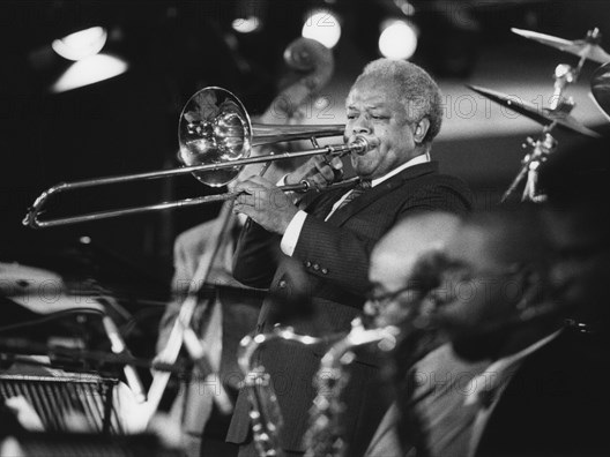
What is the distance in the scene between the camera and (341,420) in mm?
5614

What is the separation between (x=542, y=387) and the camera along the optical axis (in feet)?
21.5

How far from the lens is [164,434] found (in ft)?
25.2

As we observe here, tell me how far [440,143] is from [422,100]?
333 cm

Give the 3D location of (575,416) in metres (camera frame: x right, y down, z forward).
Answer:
(0.87, 0.61, 6.49)

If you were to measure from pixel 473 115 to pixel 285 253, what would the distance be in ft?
12.6

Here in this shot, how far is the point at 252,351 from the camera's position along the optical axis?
485 cm

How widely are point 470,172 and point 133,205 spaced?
8.01 ft

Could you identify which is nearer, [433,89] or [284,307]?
[284,307]

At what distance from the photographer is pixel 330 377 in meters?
4.65

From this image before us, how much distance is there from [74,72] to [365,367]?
206 inches

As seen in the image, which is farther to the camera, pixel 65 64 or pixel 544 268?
pixel 65 64

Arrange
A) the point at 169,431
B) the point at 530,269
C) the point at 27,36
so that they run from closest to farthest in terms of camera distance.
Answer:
the point at 530,269 → the point at 169,431 → the point at 27,36

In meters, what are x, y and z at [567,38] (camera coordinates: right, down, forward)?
(1.18, -0.86, 9.06)

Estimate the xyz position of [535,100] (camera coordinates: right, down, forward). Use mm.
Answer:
(1062, -588, 9274)

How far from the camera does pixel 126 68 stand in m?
11.1

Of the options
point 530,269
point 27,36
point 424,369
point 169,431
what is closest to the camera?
point 530,269

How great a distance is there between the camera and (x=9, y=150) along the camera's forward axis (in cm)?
1057

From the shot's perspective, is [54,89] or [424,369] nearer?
[424,369]

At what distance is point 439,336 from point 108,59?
220 inches

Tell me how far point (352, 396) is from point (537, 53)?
3849 mm

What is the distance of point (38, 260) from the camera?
7.17 meters

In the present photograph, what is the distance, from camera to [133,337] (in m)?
7.56
